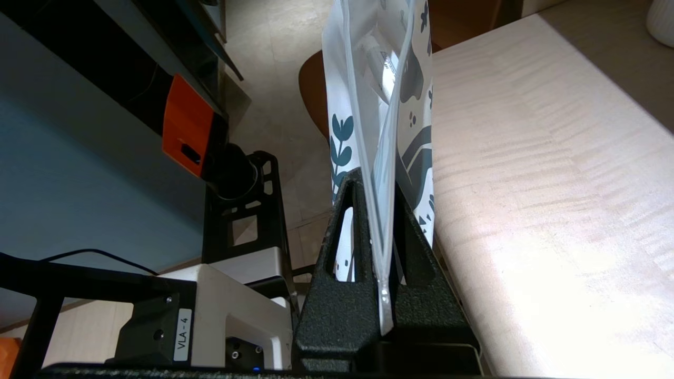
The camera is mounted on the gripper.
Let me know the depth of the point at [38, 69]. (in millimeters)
695
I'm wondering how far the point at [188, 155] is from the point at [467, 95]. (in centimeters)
41.0
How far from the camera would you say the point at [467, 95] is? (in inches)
14.9
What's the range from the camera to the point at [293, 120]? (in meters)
1.689
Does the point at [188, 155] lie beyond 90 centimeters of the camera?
Nope.
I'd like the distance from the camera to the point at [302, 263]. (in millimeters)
1237
